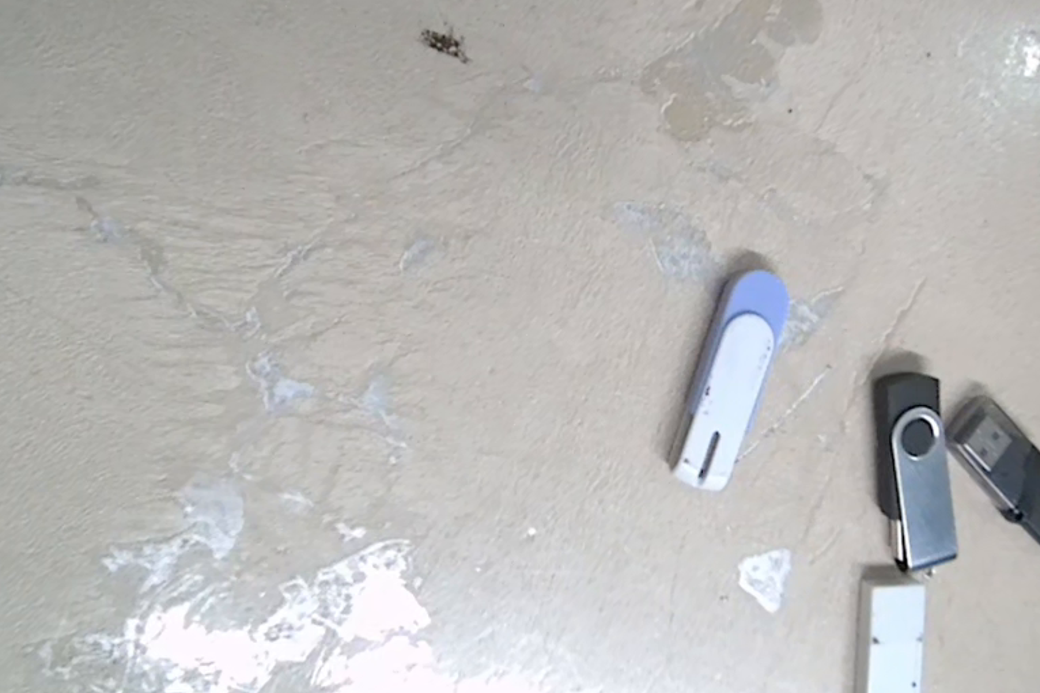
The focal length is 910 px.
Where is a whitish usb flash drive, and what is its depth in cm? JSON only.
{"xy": [747, 332], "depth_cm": 25.5}
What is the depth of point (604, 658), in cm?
25.8
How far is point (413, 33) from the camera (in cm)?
24.0
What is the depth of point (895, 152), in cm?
27.1
